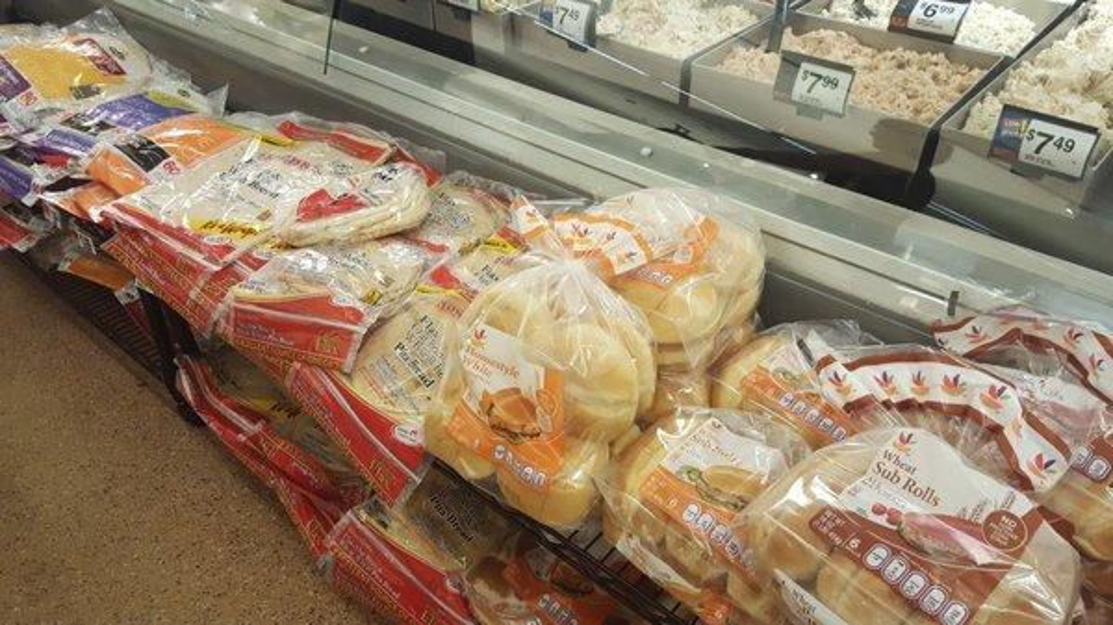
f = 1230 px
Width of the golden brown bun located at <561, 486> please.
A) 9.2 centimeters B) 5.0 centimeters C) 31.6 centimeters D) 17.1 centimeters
A
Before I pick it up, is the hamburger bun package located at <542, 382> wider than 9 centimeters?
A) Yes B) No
A
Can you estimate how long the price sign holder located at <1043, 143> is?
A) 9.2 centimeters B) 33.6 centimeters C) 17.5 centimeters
A
